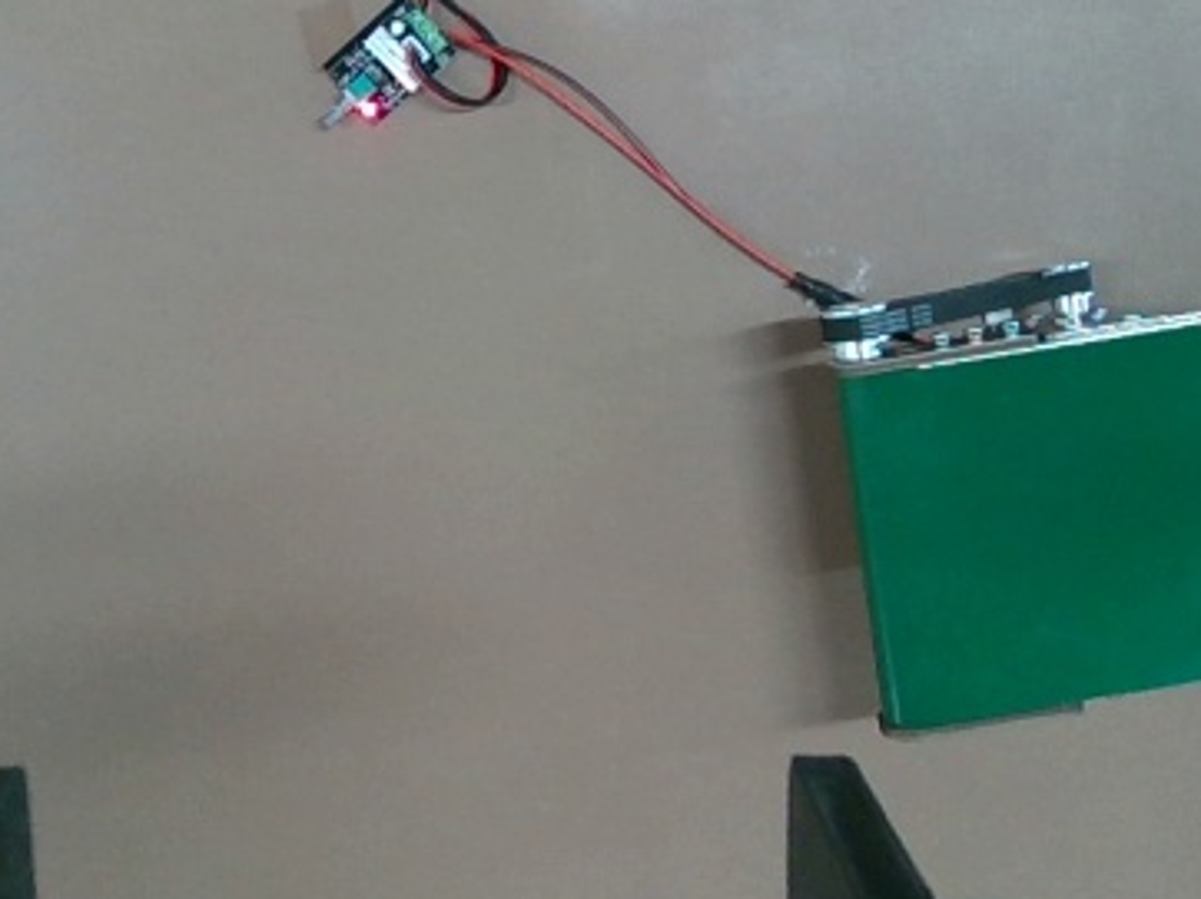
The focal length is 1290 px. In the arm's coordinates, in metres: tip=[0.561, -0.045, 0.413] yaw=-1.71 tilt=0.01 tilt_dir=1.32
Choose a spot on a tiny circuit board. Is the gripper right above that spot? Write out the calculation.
Tiny circuit board: pixel (379, 68)
Spot straight below the gripper: (481, 363)
Gap right in the image ≈ -0.042 m
Gap up in the image ≈ 0.131 m
Image right, in the arm's axes = (cos(yaw), sin(yaw)) = (cos(-1.71), sin(-1.71)) = (-0.139, -0.990)
Image up, in the arm's axes = (-sin(yaw), cos(yaw)) = (0.990, -0.139)
Move = gap right × image right + gap up × image up = -0.042 × (-0.139, -0.990) + 0.131 × (0.990, -0.139) = (0.136, 0.023) m
Target = tip + move = (0.561, -0.045) + (0.136, 0.023) = (0.697, -0.022) m
Distance to move = √(0.136² + 0.023²) = 0.138 m
Lined up (within 0.02 m)? 0.138 ≥ 0.02, so no
